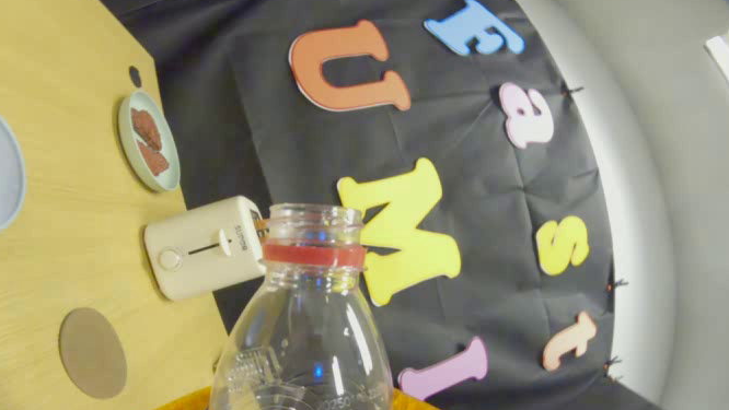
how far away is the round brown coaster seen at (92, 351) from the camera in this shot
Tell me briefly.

Looks like 19.9 centimeters.

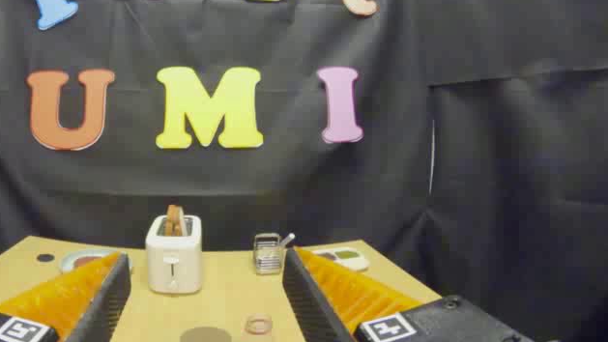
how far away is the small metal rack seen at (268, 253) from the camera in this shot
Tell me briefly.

Looks like 77.2 centimeters.

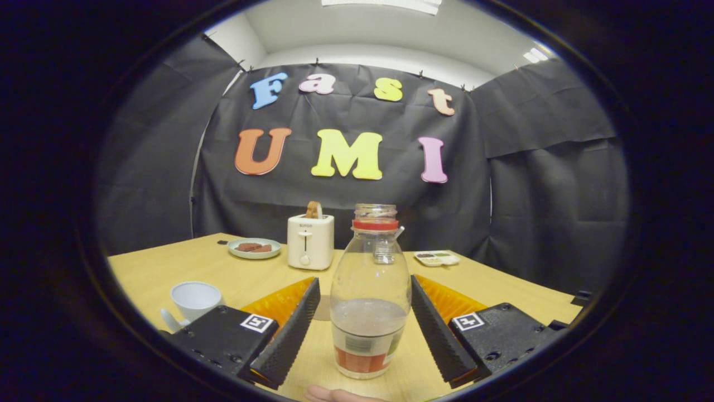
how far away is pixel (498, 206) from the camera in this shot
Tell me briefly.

Looks like 91.7 centimeters.

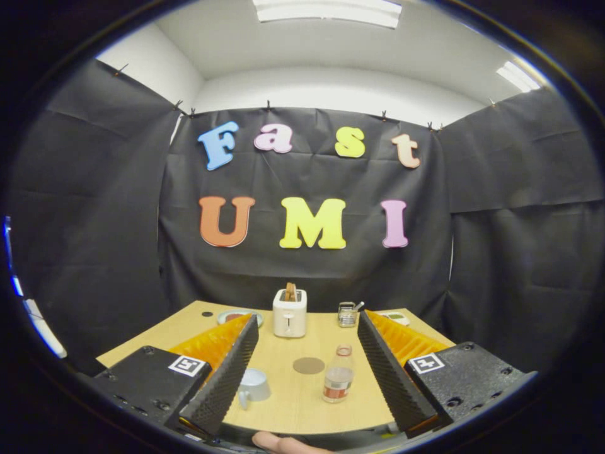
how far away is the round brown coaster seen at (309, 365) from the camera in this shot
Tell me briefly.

Looks like 45.3 centimeters.

